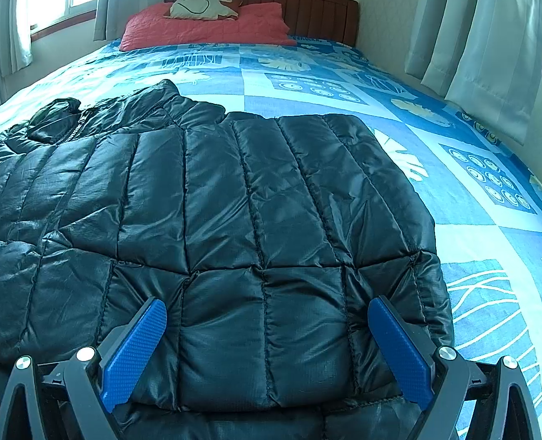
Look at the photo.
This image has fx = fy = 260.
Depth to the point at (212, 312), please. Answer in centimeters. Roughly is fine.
Approx. 10 cm.

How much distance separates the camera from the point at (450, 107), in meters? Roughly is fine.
Approx. 0.51 m.

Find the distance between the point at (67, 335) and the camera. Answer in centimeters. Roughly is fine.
Approx. 8 cm.

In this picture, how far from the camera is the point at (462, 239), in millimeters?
Approx. 167 mm.

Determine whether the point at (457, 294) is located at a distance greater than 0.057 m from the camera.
Yes.

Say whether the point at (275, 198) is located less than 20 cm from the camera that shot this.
Yes.

